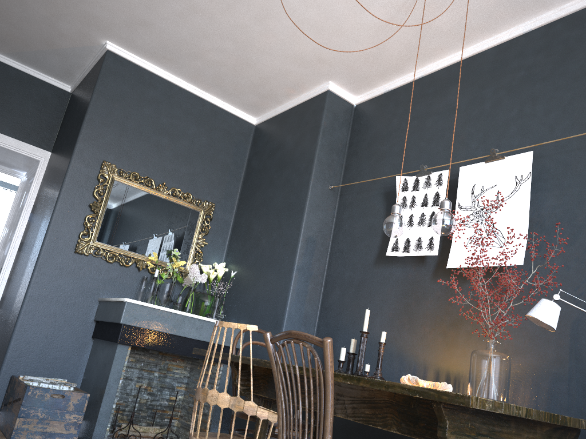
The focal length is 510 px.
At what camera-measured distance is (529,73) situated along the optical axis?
3.02 meters

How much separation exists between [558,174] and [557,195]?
0.12 m

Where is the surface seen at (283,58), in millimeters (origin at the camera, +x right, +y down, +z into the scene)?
(-74, -1318, 3953)

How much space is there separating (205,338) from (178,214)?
1171mm

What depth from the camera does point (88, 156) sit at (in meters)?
4.01

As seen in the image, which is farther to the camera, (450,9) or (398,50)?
(398,50)

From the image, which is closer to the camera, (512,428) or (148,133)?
(512,428)

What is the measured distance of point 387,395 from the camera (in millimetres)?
1839

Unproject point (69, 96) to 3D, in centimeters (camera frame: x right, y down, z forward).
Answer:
(-224, -132, 508)

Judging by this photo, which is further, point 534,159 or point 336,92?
point 336,92

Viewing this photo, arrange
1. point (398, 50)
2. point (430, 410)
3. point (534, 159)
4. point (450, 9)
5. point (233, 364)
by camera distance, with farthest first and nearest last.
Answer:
point (398, 50) → point (450, 9) → point (534, 159) → point (233, 364) → point (430, 410)

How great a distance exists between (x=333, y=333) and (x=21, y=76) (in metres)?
3.81

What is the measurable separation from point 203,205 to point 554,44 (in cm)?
296

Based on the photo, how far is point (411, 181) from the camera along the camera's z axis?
337cm

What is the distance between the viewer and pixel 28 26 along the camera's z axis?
418cm

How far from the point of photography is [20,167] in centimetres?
539

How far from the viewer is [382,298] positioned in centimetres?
338

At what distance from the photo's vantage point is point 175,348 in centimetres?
366

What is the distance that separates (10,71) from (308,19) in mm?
3062

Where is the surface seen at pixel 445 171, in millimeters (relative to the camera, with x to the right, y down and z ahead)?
(951, -352, 3165)

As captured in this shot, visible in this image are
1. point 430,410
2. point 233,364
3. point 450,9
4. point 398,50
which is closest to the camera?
point 430,410

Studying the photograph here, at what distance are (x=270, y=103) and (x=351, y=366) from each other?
2617mm

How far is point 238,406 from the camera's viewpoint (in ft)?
6.50
